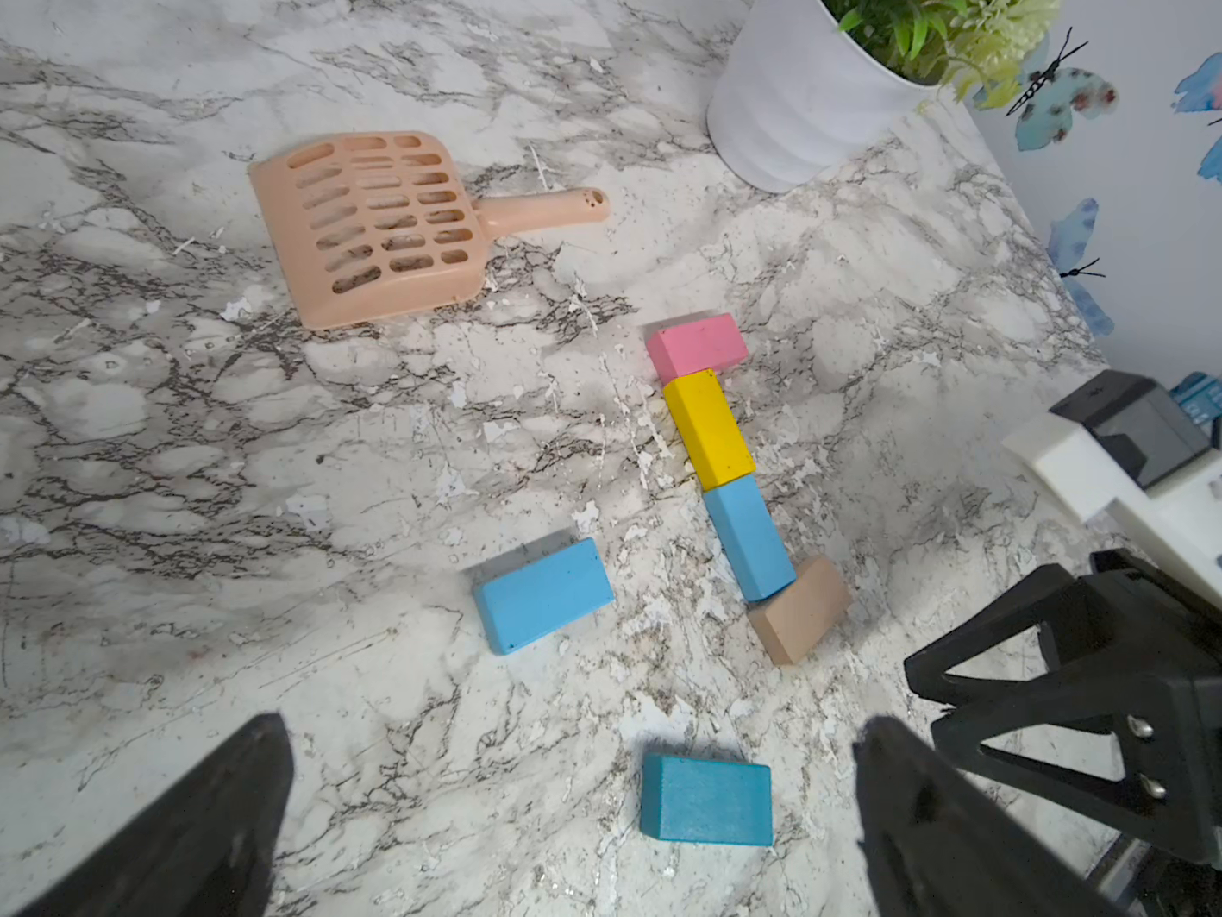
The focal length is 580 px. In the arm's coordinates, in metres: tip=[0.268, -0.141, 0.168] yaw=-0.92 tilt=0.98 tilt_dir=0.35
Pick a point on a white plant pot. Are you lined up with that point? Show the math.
White plant pot: pixel (805, 99)
Where the gripper would land, going straight down: (403, 722)
Error right in the image ≈ 0.196 m
Error up in the image ≈ 0.330 m
Image right, in the arm's axes = (cos(yaw), sin(yaw)) = (cos(-0.92), sin(-0.92)) = (0.606, -0.796)
Image up, in the arm's axes = (-sin(yaw), cos(yaw)) = (0.796, 0.606)
Move = error right * image right + error up * image up = 0.196 * (0.606, -0.796) + 0.330 * (0.796, 0.606) = (0.381, 0.044) m
Goal = tip + move = (0.268, -0.141) + (0.381, 0.044) = (0.649, -0.097) m
Length of the move = sqrt(0.381^2 + 0.044^2) = 0.384 m
Lined up (within 0.02 m)? 0.384 >= 0.02, so no
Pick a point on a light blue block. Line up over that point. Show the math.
Light blue block: pixel (535, 599)
Where the gripper would land, going straight down: (403, 722)
Error right in the image ≈ 0.048 m
Error up in the image ≈ 0.044 m
Image right, in the arm's axes = (cos(yaw), sin(yaw)) = (cos(-0.92), sin(-0.92)) = (0.606, -0.796)
Image up, in the arm's axes = (-sin(yaw), cos(yaw)) = (0.796, 0.606)
Move = error right * image right + error up * image up = 0.048 * (0.606, -0.796) + 0.044 * (0.796, 0.606) = (0.064, -0.012) m
Goal = tip + move = (0.268, -0.141) + (0.064, -0.012) = (0.332, -0.153) m
Length of the move = sqrt(0.064^2 + (-0.012)^2) = 0.065 m
Lined up before the move (within 0.02 m)? 0.065 >= 0.02, so no
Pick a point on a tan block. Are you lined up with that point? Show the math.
Tan block: pixel (805, 609)
Where the gripper would land, going straight down: (403, 722)
Error right in the image ≈ 0.200 m
Error up in the image ≈ 0.049 m
Image right, in the arm's axes = (cos(yaw), sin(yaw)) = (cos(-0.92), sin(-0.92)) = (0.606, -0.796)
Image up, in the arm's axes = (-sin(yaw), cos(yaw)) = (0.796, 0.606)
Move = error right * image right + error up * image up = 0.200 * (0.606, -0.796) + 0.049 * (0.796, 0.606) = (0.160, -0.130) m
Goal = tip + move = (0.268, -0.141) + (0.160, -0.130) = (0.428, -0.271) m
Length of the move = sqrt(0.160^2 + (-0.130)^2) = 0.206 m
Lined up (within 0.02 m)? 0.206 >= 0.02, so no
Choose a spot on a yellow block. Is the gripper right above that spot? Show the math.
Yellow block: pixel (702, 415)
Where the gripper would land, going straight down: (403, 722)
Error right in the image ≈ 0.141 m
Error up in the image ≈ 0.140 m
Image right, in the arm's axes = (cos(yaw), sin(yaw)) = (cos(-0.92), sin(-0.92)) = (0.606, -0.796)
Image up, in the arm's axes = (-sin(yaw), cos(yaw)) = (0.796, 0.606)
Move = error right * image right + error up * image up = 0.141 * (0.606, -0.796) + 0.140 * (0.796, 0.606) = (0.197, -0.027) m
Goal = tip + move = (0.268, -0.141) + (0.197, -0.027) = (0.465, -0.168) m
Length of the move = sqrt(0.197^2 + (-0.027)^2) = 0.199 m
Lined up (within 0.02 m)? 0.199 >= 0.02, so no
